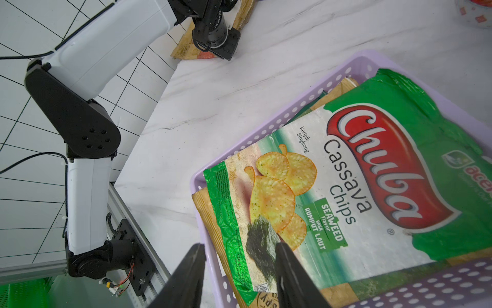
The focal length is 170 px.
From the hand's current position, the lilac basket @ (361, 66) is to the right.
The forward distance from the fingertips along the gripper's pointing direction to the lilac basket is 8.2 inches.
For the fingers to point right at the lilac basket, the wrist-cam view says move up.
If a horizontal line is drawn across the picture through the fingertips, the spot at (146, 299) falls below it.
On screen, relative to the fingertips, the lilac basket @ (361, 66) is higher.
